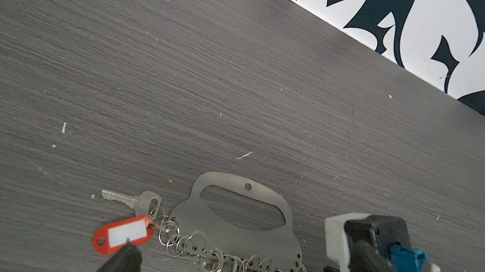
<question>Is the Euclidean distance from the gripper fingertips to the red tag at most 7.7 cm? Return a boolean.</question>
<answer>false</answer>
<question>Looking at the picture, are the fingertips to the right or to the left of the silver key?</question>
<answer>right</answer>
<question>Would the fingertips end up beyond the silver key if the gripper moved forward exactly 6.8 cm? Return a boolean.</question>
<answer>false</answer>
